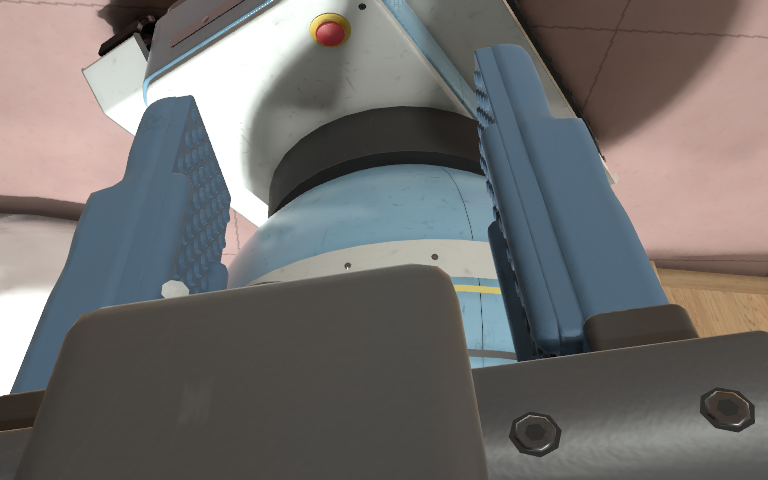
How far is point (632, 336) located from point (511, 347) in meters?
0.606

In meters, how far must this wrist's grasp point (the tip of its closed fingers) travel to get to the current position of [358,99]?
0.787

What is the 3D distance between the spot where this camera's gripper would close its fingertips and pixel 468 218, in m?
0.598

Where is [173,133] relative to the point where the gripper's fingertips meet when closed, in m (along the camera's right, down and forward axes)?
(-0.031, 0.004, -0.018)

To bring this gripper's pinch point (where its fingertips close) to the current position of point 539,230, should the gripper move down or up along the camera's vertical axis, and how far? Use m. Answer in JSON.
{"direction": "down", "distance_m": 0.023}

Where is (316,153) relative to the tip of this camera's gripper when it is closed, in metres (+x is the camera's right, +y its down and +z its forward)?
(-0.078, -0.087, 0.781)

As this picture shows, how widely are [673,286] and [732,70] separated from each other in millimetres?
592

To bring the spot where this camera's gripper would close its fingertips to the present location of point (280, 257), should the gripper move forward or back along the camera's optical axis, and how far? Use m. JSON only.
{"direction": "forward", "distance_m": 0.599}

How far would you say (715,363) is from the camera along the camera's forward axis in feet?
0.234

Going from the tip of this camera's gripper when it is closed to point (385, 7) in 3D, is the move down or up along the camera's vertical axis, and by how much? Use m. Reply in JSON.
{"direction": "up", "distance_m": 0.240}

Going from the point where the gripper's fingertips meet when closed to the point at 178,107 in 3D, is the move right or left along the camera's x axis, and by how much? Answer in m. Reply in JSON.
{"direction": "left", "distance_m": 0.032}

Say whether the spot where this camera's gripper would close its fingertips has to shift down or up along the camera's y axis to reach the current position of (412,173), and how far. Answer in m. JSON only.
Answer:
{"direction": "up", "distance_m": 0.051}

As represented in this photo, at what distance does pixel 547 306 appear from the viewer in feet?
0.307

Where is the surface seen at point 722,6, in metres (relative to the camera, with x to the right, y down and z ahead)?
(0.507, -0.350, 1.093)

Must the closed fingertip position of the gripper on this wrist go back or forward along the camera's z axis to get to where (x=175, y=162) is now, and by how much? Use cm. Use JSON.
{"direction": "back", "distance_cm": 2.5}

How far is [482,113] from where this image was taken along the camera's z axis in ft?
0.460

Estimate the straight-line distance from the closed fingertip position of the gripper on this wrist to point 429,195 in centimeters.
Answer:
61.7

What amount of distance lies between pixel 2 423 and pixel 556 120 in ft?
0.303

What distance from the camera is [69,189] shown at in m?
1.348

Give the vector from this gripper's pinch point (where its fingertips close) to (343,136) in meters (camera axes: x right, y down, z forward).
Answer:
(-0.043, -0.108, 0.771)
